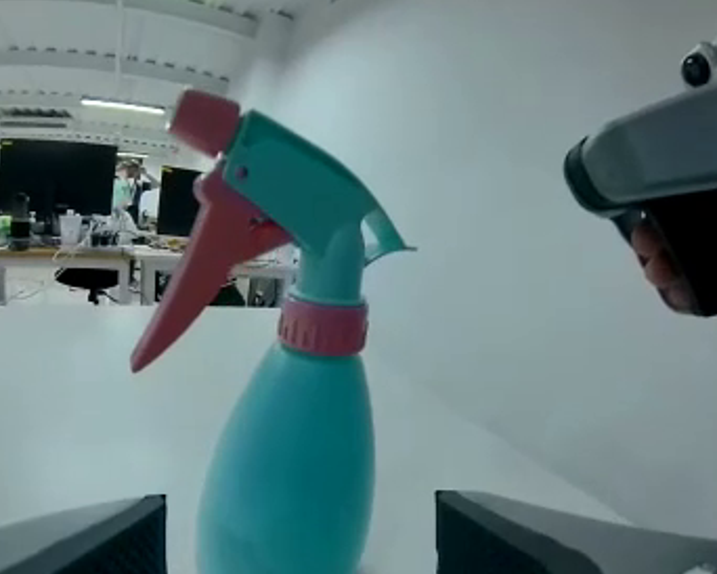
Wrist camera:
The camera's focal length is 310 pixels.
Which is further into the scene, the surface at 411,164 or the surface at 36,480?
Between the surface at 411,164 and the surface at 36,480, the object deeper in the scene is the surface at 411,164.
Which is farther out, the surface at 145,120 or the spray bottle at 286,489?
Between the surface at 145,120 and the spray bottle at 286,489, the greater distance from the camera belongs to the surface at 145,120.
